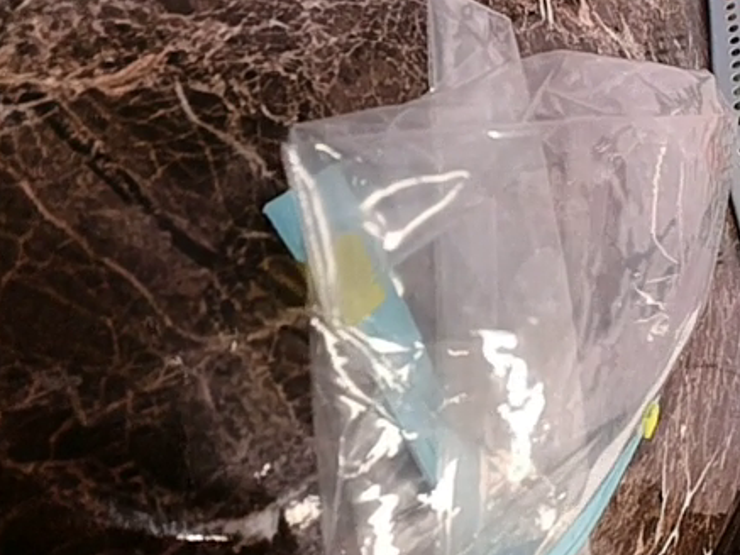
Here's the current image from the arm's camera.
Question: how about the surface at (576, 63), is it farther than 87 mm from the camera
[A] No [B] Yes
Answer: B

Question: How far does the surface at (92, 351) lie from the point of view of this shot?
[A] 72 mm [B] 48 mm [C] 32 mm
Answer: A

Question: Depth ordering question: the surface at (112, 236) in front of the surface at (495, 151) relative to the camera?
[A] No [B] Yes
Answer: B

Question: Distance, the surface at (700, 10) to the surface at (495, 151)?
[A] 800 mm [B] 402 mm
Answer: B

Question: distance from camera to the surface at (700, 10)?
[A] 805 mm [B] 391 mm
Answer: B

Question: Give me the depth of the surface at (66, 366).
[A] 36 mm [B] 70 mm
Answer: B

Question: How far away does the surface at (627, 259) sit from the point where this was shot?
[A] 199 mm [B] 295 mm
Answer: A

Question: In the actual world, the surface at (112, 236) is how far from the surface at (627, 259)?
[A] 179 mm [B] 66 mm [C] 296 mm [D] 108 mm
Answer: A

